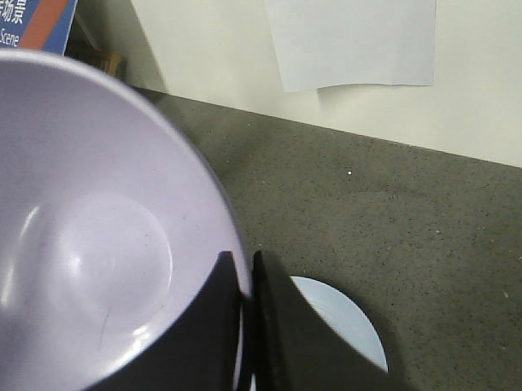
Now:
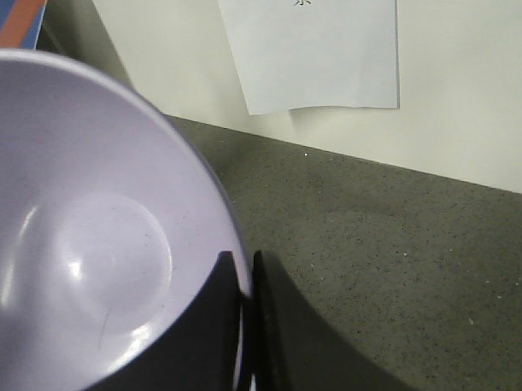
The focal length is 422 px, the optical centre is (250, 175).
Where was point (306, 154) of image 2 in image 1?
[334, 137]
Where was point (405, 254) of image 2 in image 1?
[438, 232]
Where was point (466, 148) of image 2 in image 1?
[500, 128]
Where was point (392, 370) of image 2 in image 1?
[427, 339]
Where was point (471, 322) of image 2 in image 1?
[505, 295]
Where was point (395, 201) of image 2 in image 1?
[427, 182]
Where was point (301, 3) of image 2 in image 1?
out of view
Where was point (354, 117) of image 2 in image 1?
[386, 98]
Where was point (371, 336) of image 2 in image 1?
[405, 308]
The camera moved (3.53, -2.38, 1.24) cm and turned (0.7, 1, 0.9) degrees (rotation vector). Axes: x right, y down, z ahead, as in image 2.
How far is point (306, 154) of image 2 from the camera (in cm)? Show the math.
In image 1: (334, 137)
Lens distortion: small
With the camera's turn undone = (334, 137) rotated by (-0.7, -1, -0.9) degrees = (326, 141)
Disparity in x = 326 - 306 = 20 px
Pixels from centre = 326 - 250 = 76 px
Depth = (focal length * move right - pixels from centre * move ahead) / disparity = (422 * 3.53 - 76 * 1.24) / 20 = (1489.66 - 94.24) / 20 = 1395.42 / 20 = 69.8 cm
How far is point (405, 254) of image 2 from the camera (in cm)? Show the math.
In image 1: (438, 232)
Lens distortion: small
With the camera's turn undone = (438, 232) rotated by (-0.7, -1, -0.9) degrees = (430, 234)
Disparity in x = 430 - 405 = 25 px
Pixels from centre = 430 - 250 = 180 px
Depth = (focal length * move right - pixels from centre * move ahead) / disparity = (422 * 3.53 - 180 * 1.24) / 25 = (1489.66 - 223.2) / 25 = 1266.46 / 25 = 50.7 cm
